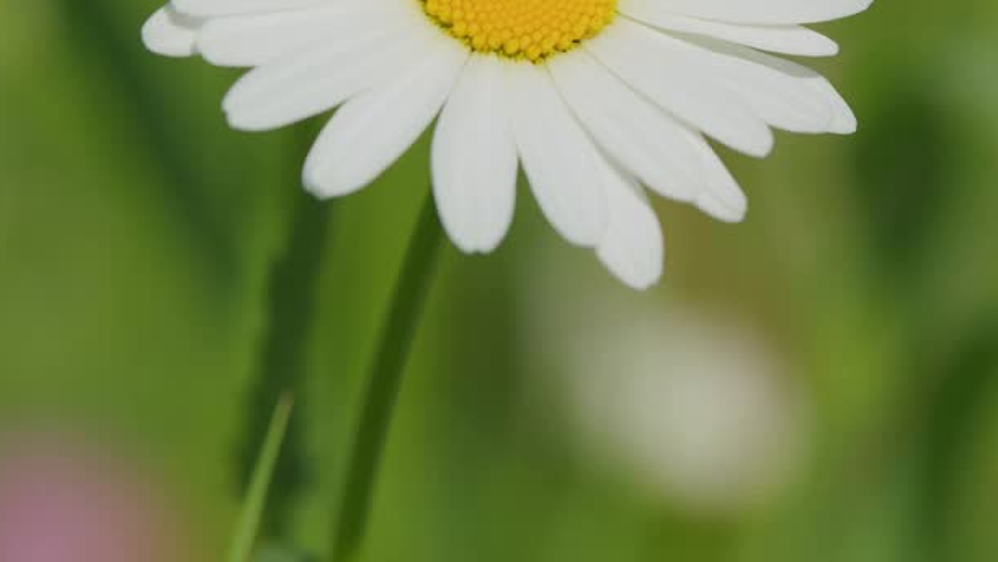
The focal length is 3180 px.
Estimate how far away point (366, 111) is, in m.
0.20
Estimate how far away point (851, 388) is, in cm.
31.2
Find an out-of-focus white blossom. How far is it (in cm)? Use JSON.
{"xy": [677, 397], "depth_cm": 37.5}
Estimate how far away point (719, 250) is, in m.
0.41
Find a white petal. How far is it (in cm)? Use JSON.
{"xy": [747, 0], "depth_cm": 20.6}
